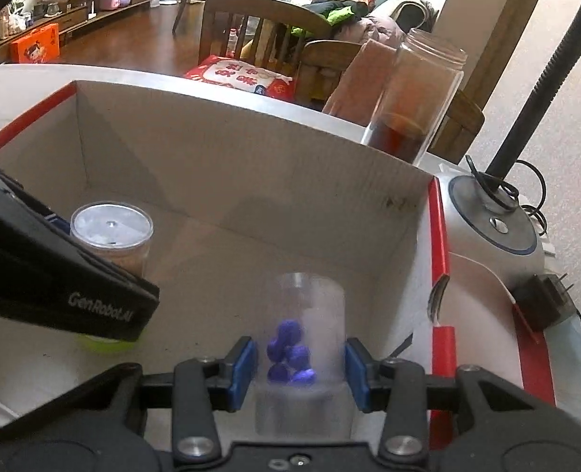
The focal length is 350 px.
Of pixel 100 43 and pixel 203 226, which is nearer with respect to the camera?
pixel 203 226

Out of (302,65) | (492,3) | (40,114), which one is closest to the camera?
(40,114)

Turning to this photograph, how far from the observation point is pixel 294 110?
0.466m

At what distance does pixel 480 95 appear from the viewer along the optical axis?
165.4 centimetres

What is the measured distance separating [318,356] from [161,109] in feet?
0.647

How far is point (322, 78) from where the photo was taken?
795 millimetres

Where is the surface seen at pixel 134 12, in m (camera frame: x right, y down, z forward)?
(-1.823, -2.637, 3.213)

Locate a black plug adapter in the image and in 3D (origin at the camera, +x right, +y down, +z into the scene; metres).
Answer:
[544,302], at (0.232, 0.056, 0.257)

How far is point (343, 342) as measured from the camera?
12.2cm

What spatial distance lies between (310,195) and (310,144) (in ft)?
0.125

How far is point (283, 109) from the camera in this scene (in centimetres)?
46.2

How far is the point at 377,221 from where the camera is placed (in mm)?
244

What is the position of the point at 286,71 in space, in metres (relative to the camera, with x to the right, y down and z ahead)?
(-0.021, -0.764, 1.516)

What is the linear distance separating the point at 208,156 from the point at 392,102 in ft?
0.575

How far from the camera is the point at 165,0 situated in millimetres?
3561

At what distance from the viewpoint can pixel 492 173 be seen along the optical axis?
369 mm

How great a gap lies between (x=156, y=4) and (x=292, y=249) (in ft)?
15.277

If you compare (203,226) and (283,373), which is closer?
(283,373)
